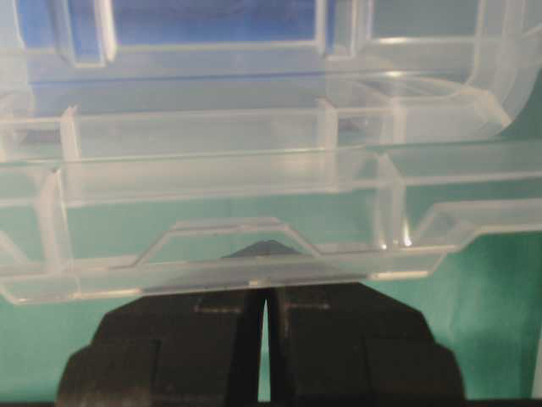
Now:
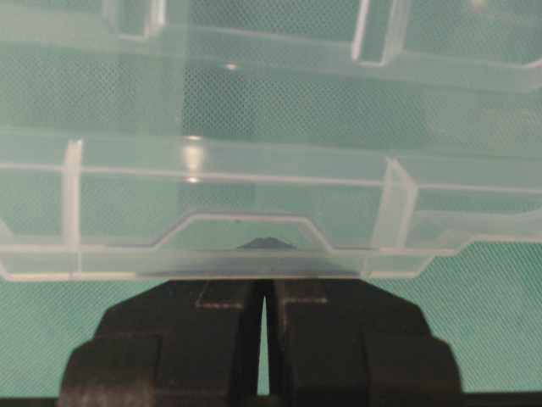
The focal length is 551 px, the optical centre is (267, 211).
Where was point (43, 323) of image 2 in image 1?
out of view
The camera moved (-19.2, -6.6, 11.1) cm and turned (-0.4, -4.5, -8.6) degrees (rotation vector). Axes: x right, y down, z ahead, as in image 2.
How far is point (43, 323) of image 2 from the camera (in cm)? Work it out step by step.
Same point in image 1: out of view, so can't triangulate
Depth ≈ 20.6 cm
